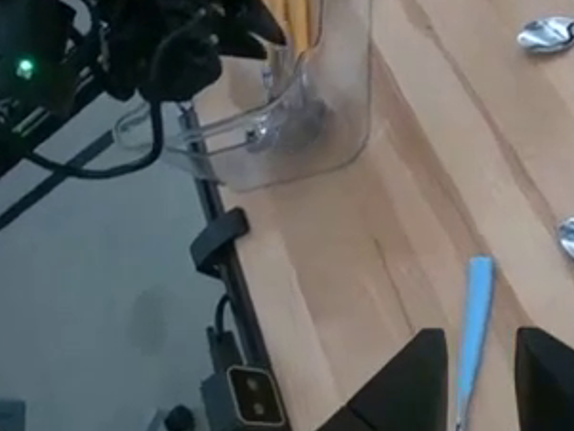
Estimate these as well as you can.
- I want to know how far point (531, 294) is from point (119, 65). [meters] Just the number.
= 0.311
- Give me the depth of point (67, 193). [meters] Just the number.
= 2.309
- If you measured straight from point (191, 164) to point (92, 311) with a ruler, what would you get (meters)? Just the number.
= 1.512
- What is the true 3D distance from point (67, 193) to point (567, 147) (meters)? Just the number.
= 2.132
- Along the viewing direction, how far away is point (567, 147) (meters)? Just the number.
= 0.383
